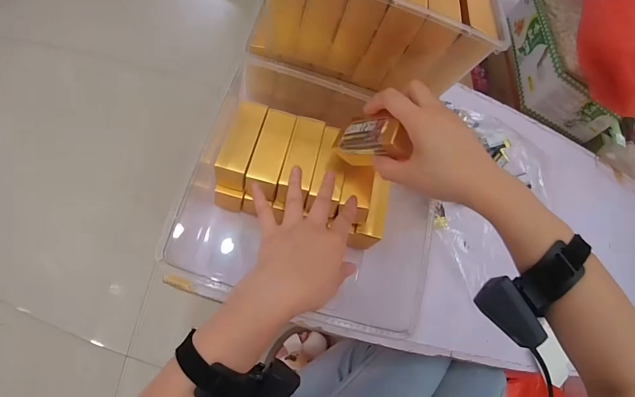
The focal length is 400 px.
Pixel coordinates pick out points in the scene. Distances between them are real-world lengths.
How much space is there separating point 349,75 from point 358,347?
422mm

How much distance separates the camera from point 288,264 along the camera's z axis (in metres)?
0.318

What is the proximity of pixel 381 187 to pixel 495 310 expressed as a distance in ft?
0.808

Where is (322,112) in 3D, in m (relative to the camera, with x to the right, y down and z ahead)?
(0.007, -0.113, 0.516)

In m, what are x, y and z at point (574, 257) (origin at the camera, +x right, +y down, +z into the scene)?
(0.200, 0.046, 0.261)

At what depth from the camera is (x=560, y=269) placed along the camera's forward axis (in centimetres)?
26.5

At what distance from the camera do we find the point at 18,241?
796mm

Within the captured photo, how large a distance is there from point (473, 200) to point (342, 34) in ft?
0.686

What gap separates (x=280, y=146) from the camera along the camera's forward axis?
0.449 meters

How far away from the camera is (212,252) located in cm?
48.7

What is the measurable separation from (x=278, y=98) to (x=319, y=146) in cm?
10.2

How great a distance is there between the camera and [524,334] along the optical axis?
28.6cm

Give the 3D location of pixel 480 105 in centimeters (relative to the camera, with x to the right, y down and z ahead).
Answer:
(30.1, -16.6, 67.2)

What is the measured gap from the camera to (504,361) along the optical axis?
0.533 meters

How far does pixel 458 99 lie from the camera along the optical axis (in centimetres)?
65.5

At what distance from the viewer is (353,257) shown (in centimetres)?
52.8
